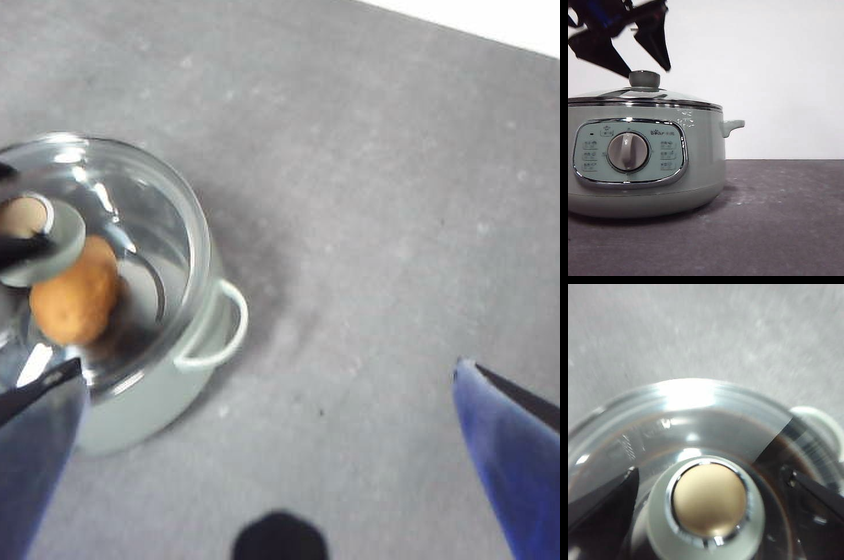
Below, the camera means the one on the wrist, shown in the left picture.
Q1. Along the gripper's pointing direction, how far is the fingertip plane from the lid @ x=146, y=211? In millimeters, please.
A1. 354mm.

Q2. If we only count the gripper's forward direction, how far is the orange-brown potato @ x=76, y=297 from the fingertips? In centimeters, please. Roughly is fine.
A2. 28cm.

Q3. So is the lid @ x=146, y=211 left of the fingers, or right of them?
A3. Left.

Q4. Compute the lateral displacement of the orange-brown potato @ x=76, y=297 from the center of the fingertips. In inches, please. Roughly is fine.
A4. 6in left.

